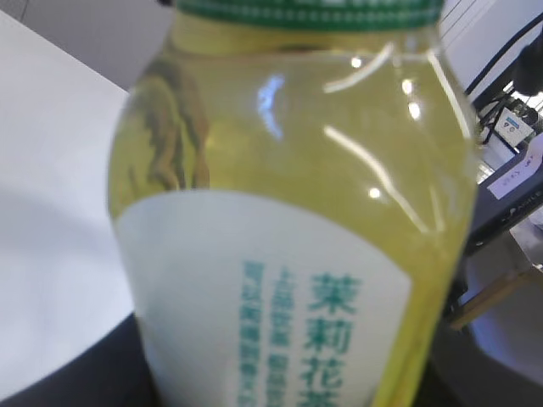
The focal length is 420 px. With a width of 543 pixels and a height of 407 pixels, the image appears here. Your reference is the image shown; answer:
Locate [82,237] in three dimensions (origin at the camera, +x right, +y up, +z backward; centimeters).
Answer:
(-20.0, -5.1, -44.3)

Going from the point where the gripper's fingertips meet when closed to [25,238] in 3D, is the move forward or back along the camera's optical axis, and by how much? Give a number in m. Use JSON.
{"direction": "forward", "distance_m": 0.282}

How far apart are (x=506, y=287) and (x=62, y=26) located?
1.251 m

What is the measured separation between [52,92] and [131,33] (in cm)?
38.6

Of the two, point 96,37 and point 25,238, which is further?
point 96,37

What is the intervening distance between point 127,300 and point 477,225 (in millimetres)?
357

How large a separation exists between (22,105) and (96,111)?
0.339 feet

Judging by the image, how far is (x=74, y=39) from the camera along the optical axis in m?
0.933

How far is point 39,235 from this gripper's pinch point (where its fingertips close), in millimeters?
373

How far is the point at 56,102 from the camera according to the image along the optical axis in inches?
22.91

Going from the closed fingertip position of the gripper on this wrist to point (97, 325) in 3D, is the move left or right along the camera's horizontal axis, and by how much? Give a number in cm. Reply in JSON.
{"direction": "left", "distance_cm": 16.1}

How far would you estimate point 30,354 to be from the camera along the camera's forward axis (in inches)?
13.02

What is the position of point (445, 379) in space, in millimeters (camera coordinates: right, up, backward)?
(28, -31, -69)

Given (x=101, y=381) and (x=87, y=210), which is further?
(x=87, y=210)

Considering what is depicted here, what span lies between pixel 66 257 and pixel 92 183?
4.79 inches

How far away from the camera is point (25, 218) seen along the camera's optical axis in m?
0.419

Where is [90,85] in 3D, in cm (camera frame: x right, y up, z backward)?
(-28.7, 16.5, -66.4)

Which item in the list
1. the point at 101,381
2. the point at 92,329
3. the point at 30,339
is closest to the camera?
the point at 101,381

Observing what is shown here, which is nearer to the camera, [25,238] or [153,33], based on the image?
[25,238]

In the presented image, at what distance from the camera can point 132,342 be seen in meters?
0.081

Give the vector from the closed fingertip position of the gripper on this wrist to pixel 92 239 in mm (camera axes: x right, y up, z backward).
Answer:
(-194, -21, -327)

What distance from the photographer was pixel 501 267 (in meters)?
1.186

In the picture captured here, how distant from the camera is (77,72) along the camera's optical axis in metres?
0.669

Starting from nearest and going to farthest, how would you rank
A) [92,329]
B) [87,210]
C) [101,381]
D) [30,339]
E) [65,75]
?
[101,381], [30,339], [92,329], [87,210], [65,75]

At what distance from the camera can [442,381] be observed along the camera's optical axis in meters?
0.068

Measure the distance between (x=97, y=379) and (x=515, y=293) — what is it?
1.326 metres

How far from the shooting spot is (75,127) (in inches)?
22.30
